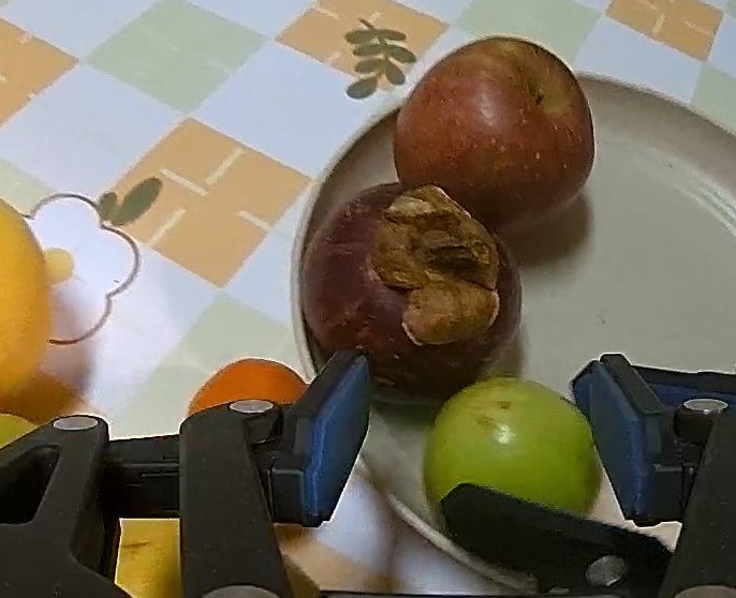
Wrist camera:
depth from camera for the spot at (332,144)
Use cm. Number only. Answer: 29
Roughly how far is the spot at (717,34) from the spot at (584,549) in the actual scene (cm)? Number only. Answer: 31
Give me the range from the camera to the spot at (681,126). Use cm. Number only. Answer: 28
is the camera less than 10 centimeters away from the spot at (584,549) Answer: Nope.
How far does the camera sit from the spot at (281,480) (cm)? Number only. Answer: 10
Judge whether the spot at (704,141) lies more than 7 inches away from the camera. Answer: Yep.
